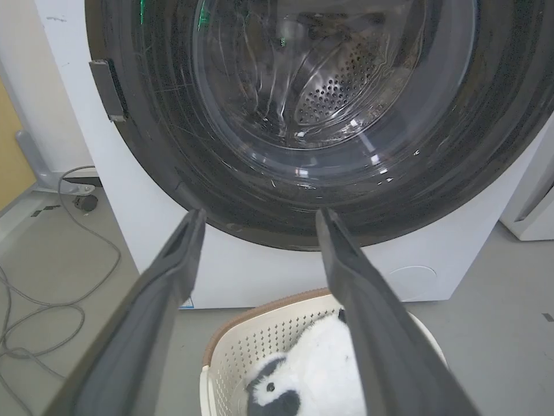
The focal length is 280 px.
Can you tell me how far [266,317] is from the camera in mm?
443

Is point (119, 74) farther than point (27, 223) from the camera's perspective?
No

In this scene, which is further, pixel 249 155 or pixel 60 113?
pixel 60 113

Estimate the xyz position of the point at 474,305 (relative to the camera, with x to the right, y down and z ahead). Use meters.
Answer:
(0.430, 0.213, 0.619)

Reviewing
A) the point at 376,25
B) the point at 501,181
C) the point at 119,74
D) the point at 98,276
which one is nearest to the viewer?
the point at 119,74

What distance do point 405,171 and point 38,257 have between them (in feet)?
3.01

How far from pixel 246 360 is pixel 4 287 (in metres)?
0.66

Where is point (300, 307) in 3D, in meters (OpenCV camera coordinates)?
(0.038, 0.162, 0.464)

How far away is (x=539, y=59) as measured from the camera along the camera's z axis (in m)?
0.28

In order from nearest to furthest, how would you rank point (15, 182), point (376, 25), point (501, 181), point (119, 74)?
point (119, 74)
point (376, 25)
point (501, 181)
point (15, 182)

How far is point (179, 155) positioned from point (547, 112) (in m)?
0.42

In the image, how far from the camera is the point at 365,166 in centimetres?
39.8

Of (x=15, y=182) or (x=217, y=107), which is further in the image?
(x=15, y=182)

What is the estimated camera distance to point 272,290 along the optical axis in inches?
21.28

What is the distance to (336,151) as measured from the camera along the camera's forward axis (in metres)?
0.41

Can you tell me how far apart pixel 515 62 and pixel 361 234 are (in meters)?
0.26

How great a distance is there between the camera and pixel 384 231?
402 millimetres

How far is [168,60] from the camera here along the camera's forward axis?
0.29 m

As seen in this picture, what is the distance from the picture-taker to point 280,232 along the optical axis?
40.0cm

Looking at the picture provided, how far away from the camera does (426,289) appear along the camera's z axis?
0.56 m

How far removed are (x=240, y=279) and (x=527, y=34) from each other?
1.655 feet

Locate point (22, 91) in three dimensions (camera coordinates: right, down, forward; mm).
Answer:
(-768, -351, 783)

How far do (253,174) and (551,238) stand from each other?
0.87 m
